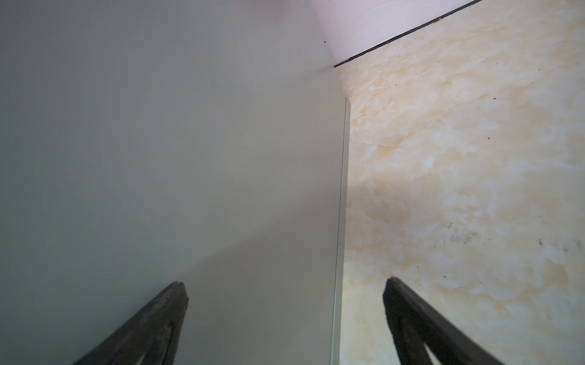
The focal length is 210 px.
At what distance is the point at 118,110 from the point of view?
0.278 feet

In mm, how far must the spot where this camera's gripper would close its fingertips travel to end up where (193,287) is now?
46

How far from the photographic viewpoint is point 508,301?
7.43 inches

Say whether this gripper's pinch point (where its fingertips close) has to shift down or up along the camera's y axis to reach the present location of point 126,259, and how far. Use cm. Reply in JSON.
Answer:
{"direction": "up", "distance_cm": 1.8}

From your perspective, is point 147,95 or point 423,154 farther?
point 423,154

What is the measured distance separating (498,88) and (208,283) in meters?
0.41

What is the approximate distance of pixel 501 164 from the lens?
241mm

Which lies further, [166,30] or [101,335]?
[166,30]

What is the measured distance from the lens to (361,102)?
413mm

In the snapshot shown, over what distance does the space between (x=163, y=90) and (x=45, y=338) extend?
95 mm

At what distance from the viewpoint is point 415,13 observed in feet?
1.46

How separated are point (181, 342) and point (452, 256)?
0.873 feet

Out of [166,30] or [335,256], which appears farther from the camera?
[335,256]

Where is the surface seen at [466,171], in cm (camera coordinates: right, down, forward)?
(22.9, -0.1, 25.7)

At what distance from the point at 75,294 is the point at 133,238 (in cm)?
2.2

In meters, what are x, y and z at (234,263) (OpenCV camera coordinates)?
(-0.031, 0.053, 0.129)

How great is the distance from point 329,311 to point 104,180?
9.70 inches

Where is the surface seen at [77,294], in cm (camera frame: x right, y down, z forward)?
(-6.8, 3.8, 6.8)

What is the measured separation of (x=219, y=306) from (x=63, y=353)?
0.06 meters

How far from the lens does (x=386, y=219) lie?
28.0cm

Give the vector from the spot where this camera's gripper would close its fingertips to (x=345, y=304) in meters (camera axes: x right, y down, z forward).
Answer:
(0.078, 0.104, 0.162)

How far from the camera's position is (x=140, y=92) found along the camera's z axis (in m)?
0.09

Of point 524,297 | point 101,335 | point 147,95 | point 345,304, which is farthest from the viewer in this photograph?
point 345,304

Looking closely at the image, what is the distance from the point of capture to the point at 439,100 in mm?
323

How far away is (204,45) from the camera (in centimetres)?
12.5

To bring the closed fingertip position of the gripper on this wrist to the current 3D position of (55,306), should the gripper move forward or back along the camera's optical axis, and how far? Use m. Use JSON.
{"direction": "back", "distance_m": 0.030}

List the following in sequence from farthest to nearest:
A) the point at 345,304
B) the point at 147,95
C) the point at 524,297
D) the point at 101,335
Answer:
the point at 345,304 → the point at 524,297 → the point at 147,95 → the point at 101,335
